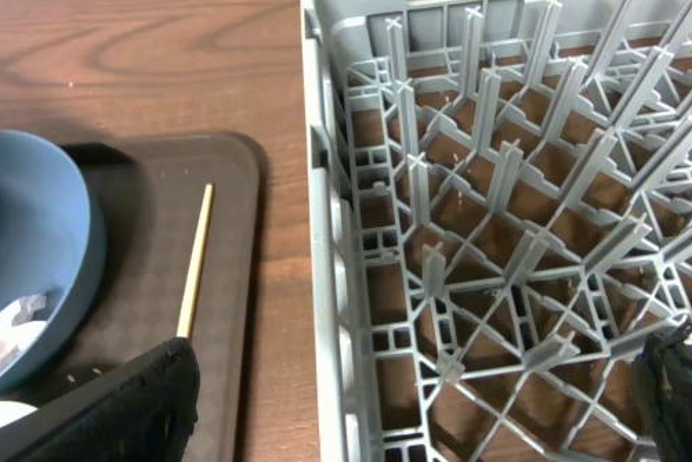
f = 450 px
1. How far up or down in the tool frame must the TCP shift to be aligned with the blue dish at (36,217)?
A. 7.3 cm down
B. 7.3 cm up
A
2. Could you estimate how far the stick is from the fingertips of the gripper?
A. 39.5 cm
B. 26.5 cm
B
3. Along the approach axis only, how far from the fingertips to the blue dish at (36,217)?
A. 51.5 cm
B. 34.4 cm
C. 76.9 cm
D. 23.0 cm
D
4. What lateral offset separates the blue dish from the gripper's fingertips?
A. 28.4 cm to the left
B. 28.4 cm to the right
A
